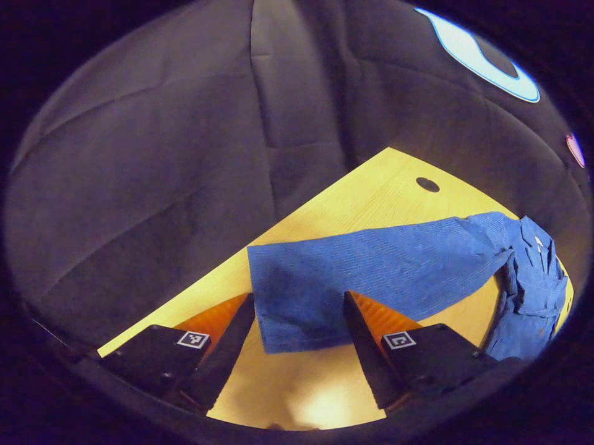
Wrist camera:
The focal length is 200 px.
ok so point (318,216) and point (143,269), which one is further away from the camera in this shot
Point (143,269).
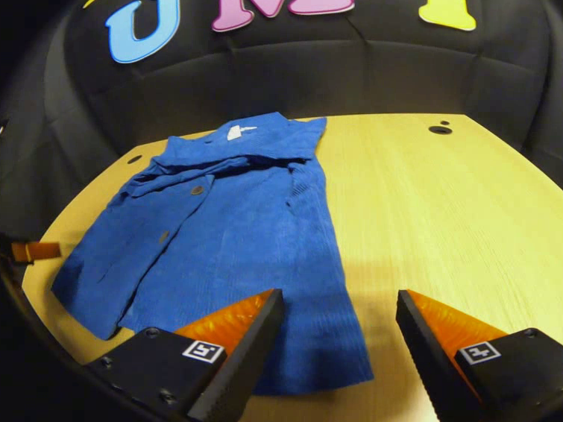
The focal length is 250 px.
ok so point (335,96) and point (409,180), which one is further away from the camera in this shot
Point (335,96).
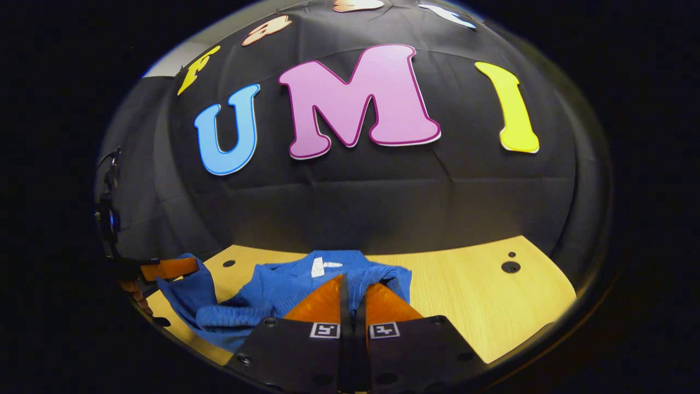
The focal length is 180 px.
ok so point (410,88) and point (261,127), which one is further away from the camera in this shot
Point (261,127).
